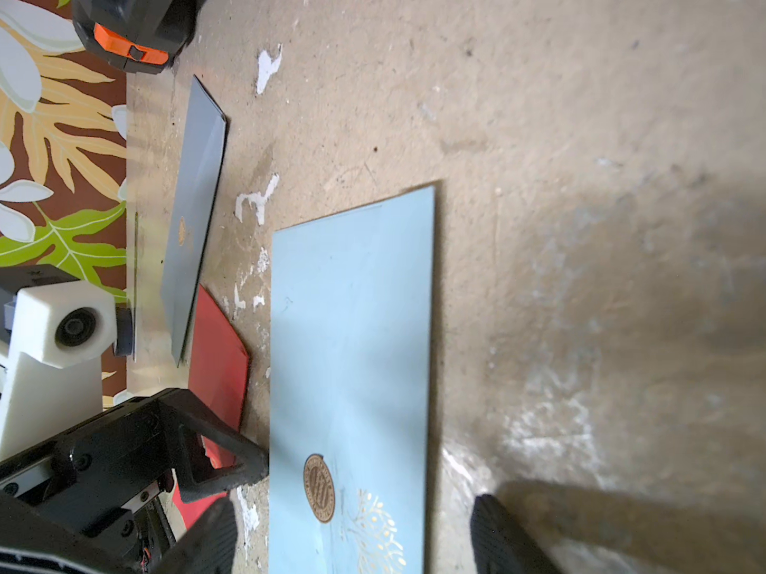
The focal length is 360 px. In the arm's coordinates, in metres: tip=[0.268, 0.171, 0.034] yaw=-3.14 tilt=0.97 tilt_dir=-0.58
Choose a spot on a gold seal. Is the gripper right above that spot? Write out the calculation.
Gold seal: pixel (320, 494)
Going straight down, the gripper lands at: (417, 488)
Error right in the picture: about -0.059 m
Error up in the picture: about -0.024 m
Picture right, in the arm's axes = (cos(yaw), sin(yaw)) = (cos(-3.14), sin(-3.14)) = (-1.000, -0.002)
Picture up, in the arm's axes = (-sin(yaw), cos(yaw)) = (0.002, -1.000)
Move = error right * picture right + error up * picture up = -0.059 * (-1.000, -0.002) + (-0.024) * (0.002, -1.000) = (0.059, 0.024) m
Goal = tip + move = (0.268, 0.171) + (0.059, 0.024) = (0.327, 0.195) m
Length of the move = sqrt(0.059^2 + 0.024^2) = 0.064 m
Lined up (within 0.02 m)? 0.064 >= 0.02, so no
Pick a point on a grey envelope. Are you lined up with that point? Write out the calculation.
Grey envelope: pixel (204, 118)
Going straight down, the gripper lands at: (417, 488)
Error right in the picture: about -0.214 m
Error up in the picture: about 0.193 m
Picture right, in the arm's axes = (cos(yaw), sin(yaw)) = (cos(-3.14), sin(-3.14)) = (-1.000, -0.002)
Picture up, in the arm's axes = (-sin(yaw), cos(yaw)) = (0.002, -1.000)
Move = error right * picture right + error up * picture up = -0.214 * (-1.000, -0.002) + 0.193 * (0.002, -1.000) = (0.214, -0.193) m
Goal = tip + move = (0.268, 0.171) + (0.214, -0.193) = (0.482, -0.022) m
Length of the move = sqrt(0.214^2 + (-0.193)^2) = 0.288 m
Lined up (within 0.02 m)? 0.288 >= 0.02, so no
